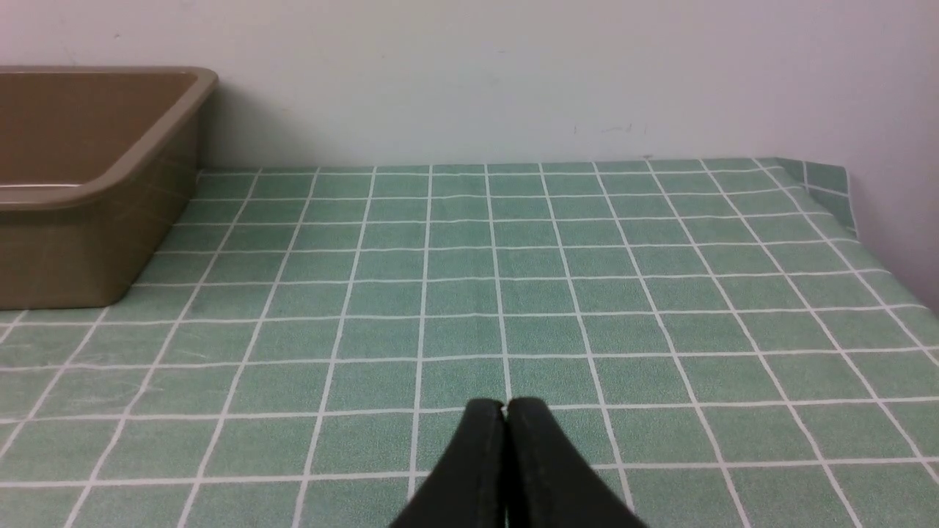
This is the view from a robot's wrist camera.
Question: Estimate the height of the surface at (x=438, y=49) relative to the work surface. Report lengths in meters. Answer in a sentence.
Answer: The surface at (x=438, y=49) is 0.097 m above the work surface.

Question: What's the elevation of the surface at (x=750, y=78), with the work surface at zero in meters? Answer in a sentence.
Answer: Relative to the work surface, the height of the surface at (x=750, y=78) is 0.072 m.

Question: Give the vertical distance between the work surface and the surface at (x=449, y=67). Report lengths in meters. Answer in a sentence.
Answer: The surface at (x=449, y=67) is 0.083 m above the work surface.

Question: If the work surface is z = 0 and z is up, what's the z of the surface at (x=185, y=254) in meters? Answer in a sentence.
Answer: The surface at (x=185, y=254) is 0.000 m above the work surface.

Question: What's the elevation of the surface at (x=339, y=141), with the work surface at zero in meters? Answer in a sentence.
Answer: Relative to the work surface, the height of the surface at (x=339, y=141) is 0.020 m.

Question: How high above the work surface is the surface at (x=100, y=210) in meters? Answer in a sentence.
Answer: Measured up from the work surface, the surface at (x=100, y=210) is at 0.066 m.

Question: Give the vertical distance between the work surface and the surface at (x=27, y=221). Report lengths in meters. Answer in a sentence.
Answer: The surface at (x=27, y=221) is 0.067 m above the work surface.

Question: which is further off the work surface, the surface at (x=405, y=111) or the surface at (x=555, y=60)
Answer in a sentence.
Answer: Of the surface at (x=405, y=111) and the surface at (x=555, y=60), the surface at (x=555, y=60) is higher.

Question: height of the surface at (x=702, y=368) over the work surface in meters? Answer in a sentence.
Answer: The surface at (x=702, y=368) is 0.000 m above the work surface.

